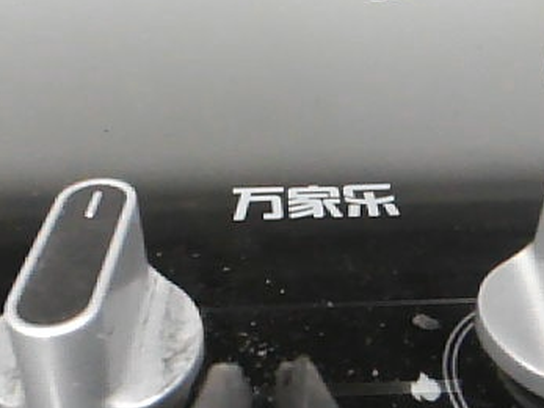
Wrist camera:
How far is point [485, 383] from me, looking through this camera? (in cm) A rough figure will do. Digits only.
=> 16
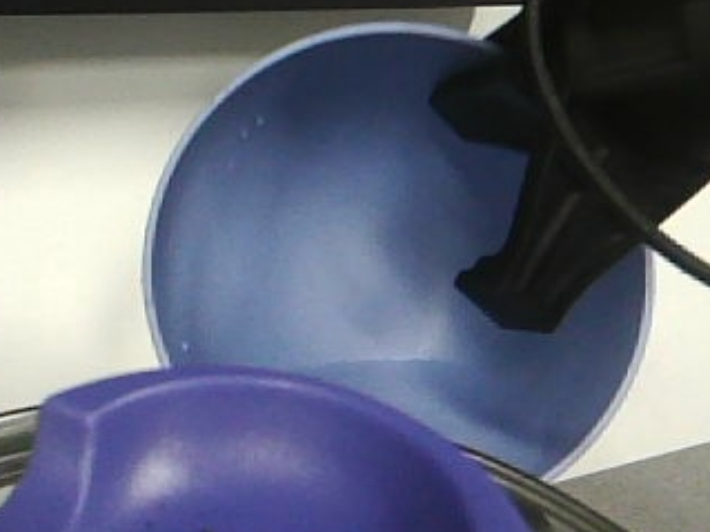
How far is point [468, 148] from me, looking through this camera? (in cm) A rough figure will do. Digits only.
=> 35
